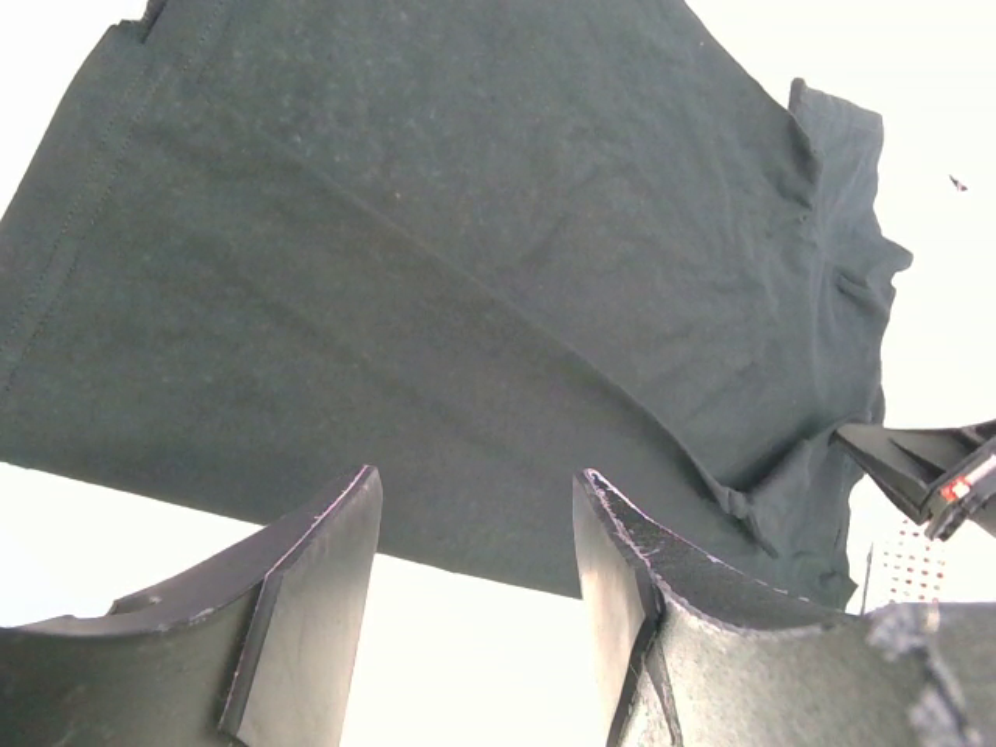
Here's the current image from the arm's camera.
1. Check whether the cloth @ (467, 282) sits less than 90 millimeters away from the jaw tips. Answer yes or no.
No
